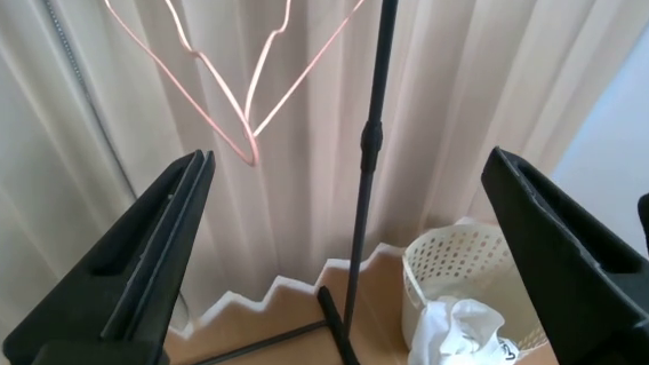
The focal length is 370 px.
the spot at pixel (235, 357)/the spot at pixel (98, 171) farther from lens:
The spot at pixel (235, 357)
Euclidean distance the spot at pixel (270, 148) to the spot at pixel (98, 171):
367 mm
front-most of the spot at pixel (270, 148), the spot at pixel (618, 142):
The spot at pixel (270, 148)
